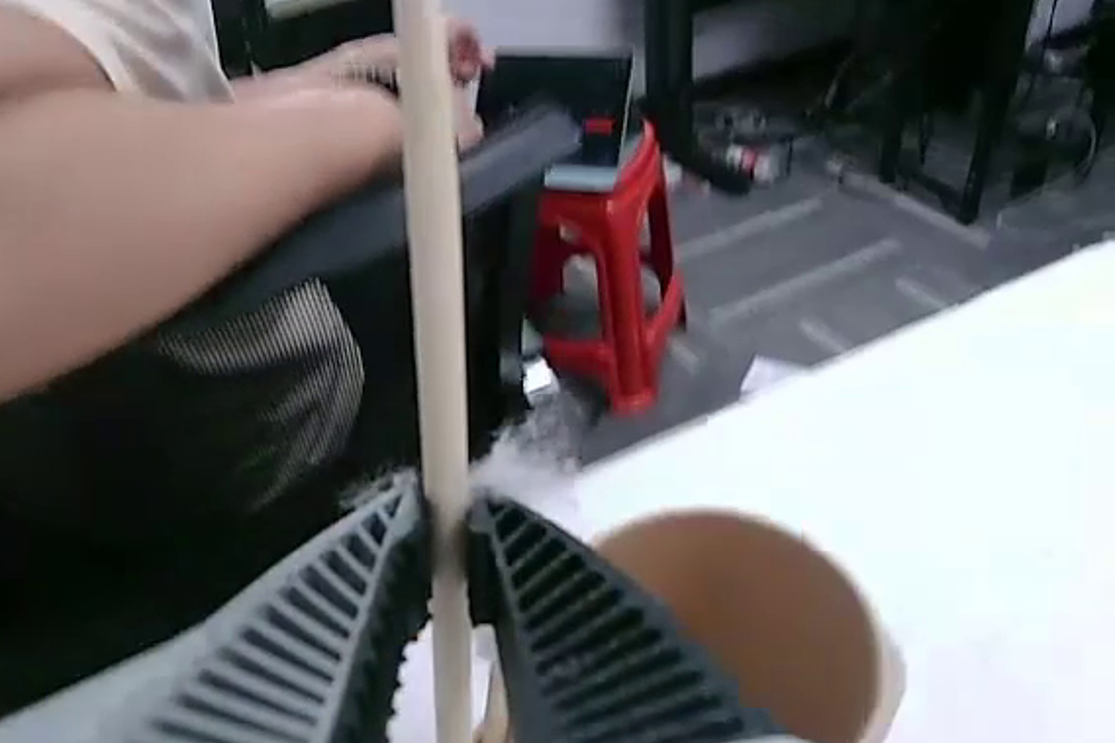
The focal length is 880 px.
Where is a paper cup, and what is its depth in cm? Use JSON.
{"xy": [776, 614], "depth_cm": 23.7}
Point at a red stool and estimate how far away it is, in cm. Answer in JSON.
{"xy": [581, 222], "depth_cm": 142.5}
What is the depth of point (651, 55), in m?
2.168
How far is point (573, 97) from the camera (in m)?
1.440
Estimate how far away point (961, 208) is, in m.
1.817
